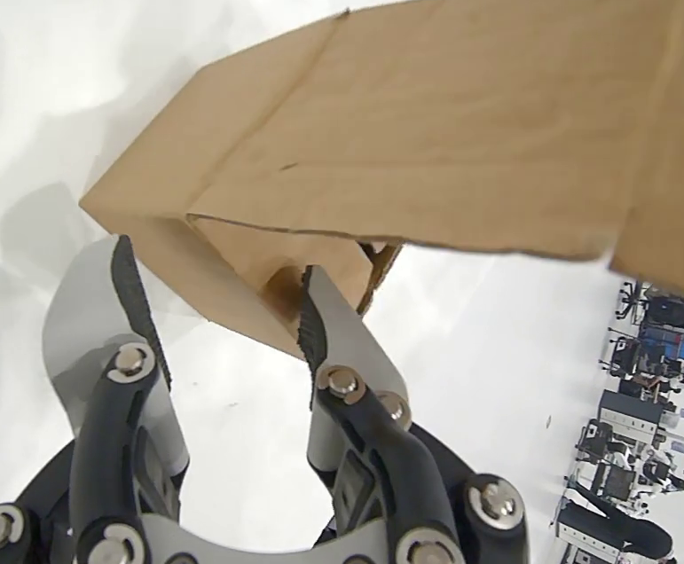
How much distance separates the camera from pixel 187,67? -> around 16.8 cm
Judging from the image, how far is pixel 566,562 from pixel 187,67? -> around 645.1 cm
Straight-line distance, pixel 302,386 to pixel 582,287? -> around 464.1 cm
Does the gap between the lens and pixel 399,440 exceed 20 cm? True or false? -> false
